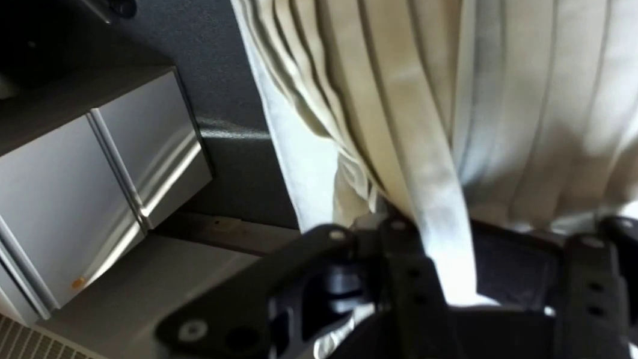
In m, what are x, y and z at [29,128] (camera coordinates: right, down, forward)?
(-0.673, -0.118, 1.019)

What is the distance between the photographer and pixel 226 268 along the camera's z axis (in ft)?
3.81

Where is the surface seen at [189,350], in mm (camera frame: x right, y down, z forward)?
(-23, 31, 81)

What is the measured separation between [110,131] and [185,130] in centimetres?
24.3

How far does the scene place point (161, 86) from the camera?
1.22 meters

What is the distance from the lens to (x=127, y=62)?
133.0 cm

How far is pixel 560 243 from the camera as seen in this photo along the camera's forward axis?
120 mm

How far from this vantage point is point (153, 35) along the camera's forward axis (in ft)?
4.00

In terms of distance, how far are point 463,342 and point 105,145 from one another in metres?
1.14

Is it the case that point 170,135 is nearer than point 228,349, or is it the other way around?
point 228,349

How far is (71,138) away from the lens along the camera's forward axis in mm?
1012

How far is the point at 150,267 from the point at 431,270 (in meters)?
1.24

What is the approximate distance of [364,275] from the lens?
12.3 cm

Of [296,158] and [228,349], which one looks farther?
[296,158]

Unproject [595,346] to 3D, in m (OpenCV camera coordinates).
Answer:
(0.046, 0.028, 0.075)

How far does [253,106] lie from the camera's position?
3.859ft

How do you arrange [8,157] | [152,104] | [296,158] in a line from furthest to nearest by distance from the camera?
[152,104]
[8,157]
[296,158]

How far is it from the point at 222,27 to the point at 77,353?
0.84 m

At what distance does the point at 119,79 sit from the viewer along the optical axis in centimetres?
126.4

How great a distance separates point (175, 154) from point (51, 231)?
15.57 inches

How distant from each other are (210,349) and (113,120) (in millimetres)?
1146

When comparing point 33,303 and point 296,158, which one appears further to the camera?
point 33,303

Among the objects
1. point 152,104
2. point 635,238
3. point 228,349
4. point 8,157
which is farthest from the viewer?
point 152,104
